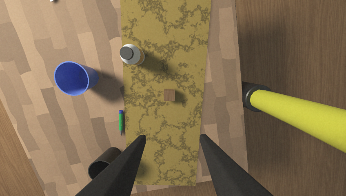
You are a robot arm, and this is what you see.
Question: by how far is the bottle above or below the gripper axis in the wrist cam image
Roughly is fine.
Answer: up by 4 inches

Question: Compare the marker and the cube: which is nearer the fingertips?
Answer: the cube

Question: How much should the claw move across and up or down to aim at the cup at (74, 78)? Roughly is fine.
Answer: left by 12 inches, up by 2 inches

